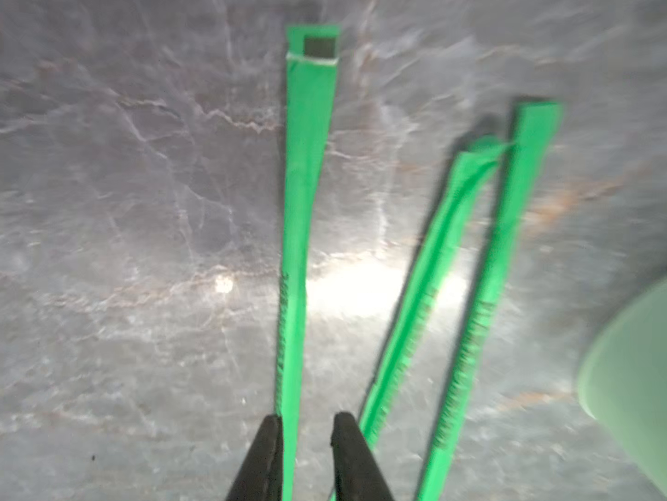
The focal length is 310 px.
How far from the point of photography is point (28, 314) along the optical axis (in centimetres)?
11.0

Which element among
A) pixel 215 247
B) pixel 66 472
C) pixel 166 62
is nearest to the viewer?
pixel 166 62

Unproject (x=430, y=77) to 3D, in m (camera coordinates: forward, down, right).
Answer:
(0.096, -0.048, 0.028)

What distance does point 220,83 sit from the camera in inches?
3.46

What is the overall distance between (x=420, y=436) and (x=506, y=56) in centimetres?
16.6

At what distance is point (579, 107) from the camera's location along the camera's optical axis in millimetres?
107

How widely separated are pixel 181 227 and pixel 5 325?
0.281ft

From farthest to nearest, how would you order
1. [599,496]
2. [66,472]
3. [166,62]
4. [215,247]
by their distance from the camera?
[599,496] > [66,472] > [215,247] > [166,62]

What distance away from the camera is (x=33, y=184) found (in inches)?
3.58

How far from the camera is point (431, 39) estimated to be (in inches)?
3.62

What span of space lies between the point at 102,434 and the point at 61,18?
166 mm

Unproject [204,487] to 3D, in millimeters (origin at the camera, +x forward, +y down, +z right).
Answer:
(173, 130, -76)

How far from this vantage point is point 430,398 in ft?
0.525

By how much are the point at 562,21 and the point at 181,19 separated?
0.106 metres

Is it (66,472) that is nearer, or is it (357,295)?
(357,295)

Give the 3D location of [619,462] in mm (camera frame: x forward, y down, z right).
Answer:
(209, 123, 175)

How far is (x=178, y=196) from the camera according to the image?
0.100 m

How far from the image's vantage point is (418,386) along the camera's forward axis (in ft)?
0.509

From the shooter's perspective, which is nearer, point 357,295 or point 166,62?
point 166,62

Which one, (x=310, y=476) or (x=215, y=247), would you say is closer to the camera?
(x=215, y=247)

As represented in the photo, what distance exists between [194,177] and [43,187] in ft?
0.162

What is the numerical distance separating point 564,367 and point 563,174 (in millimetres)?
96

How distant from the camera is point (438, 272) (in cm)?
12.1
